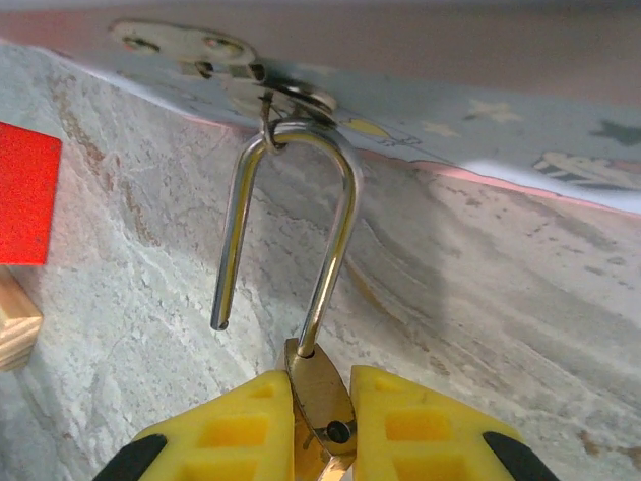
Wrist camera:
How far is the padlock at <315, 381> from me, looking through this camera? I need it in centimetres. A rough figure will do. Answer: 9 centimetres
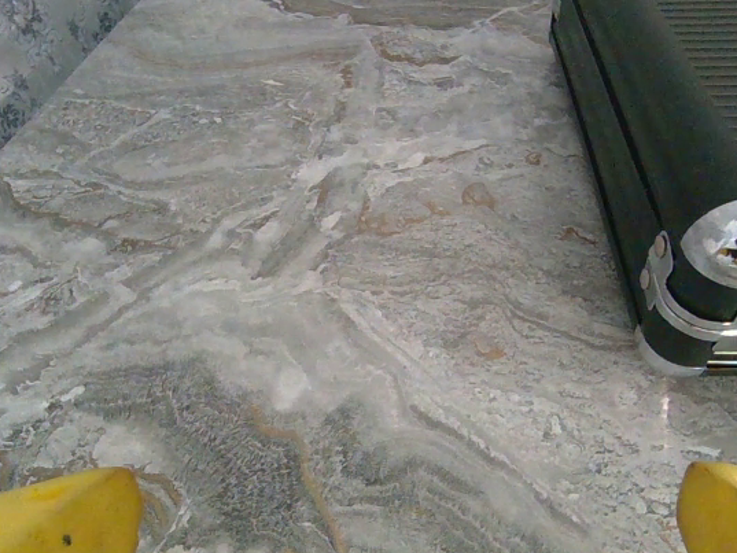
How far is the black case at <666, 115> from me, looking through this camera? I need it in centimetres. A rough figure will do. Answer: 15 centimetres
